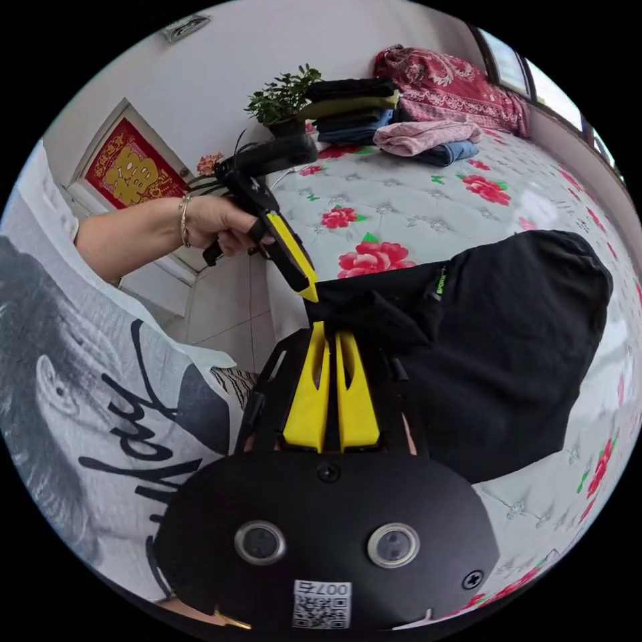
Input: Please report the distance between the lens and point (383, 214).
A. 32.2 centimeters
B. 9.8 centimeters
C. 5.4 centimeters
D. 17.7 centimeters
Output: A. 32.2 centimeters
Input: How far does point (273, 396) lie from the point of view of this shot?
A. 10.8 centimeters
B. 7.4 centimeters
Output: B. 7.4 centimeters
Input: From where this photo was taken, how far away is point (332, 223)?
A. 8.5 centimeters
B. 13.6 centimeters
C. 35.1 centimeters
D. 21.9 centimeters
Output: C. 35.1 centimeters
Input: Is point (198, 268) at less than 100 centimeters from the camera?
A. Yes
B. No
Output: B. No
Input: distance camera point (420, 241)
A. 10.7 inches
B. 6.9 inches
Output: A. 10.7 inches
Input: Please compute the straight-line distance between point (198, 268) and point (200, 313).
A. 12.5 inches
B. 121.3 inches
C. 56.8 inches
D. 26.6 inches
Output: D. 26.6 inches
